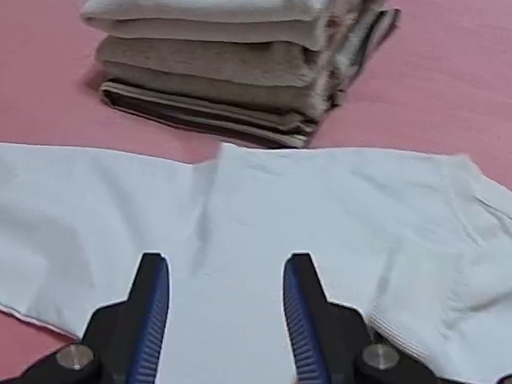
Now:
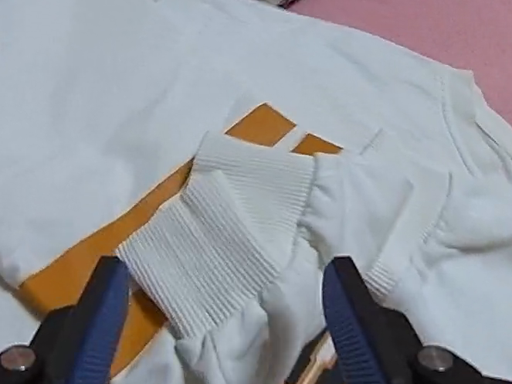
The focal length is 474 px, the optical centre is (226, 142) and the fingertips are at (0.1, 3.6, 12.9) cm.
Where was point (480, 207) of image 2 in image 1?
[483, 272]
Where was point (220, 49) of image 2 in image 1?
[272, 206]
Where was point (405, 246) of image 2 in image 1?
[430, 320]
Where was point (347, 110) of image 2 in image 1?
[374, 223]
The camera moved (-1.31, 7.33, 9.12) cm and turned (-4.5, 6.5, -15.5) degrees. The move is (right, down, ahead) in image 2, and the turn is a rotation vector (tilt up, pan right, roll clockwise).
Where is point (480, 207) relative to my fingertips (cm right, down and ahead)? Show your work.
Match in image 1: (483, 272)
Lens distortion: too large to triangulate
Depth ≈ 22.0 cm
Right of the camera ≈ 13.3 cm
Down from the camera ≈ 3.4 cm
Offset = (right, down, depth) - fingertips = (13.3, 3.4, 22.0) - (0.1, 3.6, 12.9) = (13.2, -0.2, 9.1) cm
Between the fingers? no
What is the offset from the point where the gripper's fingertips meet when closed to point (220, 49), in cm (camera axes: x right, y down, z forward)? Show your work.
Match in image 1: (272, 206)
Lens distortion: small
With the camera's turn undone = (272, 206) rotated by (4.5, -6.5, 15.5) degrees = (205, 171)
Parallax in y = 171 - 49 = 122 px
Pixels from centre = 171 - 142 = 29 px
Depth = (focal length * move down - pixels from centre * move ahead) / parallax = (474 * 7.33 - 29 * 9.12) / 122 = (3474.42 - 264.48) / 122 = 3209.94 / 122 = 26.3 cm
Right of the camera = (x - centre x) * depth / focal length = (220 - 226) * 26.3 / 474 = -0.3 cm
Down from the camera = (y - centre y) * depth / focal length = (49 - 142) * 26.3 / 474 = -5.2 cm
Offset = (right, down, depth) - fingertips = (-0.3, -5.2, 26.3) - (0.1, 3.6, 12.9) = (-0.4, -8.8, 13.4) cm
Between the fingers? no
